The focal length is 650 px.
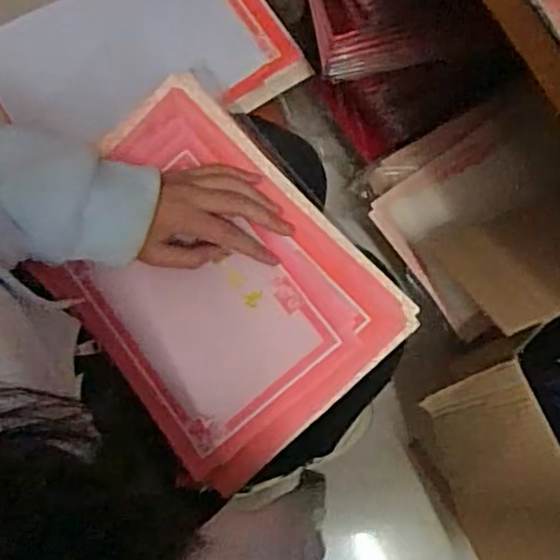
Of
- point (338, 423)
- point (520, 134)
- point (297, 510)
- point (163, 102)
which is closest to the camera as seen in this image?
point (297, 510)

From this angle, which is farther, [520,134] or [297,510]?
[520,134]

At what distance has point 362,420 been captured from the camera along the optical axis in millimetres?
923

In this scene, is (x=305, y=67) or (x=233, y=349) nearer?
(x=233, y=349)

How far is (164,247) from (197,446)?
0.16 meters

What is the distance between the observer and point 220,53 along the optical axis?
2.617ft

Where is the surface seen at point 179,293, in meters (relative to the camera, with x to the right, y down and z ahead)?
(-0.082, 0.011, 0.541)

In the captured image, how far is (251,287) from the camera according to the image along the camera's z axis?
0.54m

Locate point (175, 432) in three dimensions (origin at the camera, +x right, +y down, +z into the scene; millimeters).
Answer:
(-84, 123, 528)

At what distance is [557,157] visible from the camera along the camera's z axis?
0.76 meters

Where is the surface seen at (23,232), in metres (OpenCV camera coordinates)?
(-0.185, -0.034, 0.485)

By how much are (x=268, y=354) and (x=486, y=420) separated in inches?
9.92

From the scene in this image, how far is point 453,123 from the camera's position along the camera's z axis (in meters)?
0.81

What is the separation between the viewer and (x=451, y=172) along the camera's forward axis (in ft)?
2.67

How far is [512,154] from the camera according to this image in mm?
782

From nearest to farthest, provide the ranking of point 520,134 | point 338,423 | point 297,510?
1. point 297,510
2. point 338,423
3. point 520,134

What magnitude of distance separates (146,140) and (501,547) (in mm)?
533

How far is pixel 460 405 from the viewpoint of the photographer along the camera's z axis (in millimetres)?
657

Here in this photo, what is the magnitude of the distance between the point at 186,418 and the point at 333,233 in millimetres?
191

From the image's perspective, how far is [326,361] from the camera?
51.0 cm

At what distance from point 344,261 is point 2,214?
254 millimetres

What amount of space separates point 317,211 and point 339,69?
0.673ft

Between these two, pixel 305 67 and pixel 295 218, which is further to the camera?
pixel 305 67
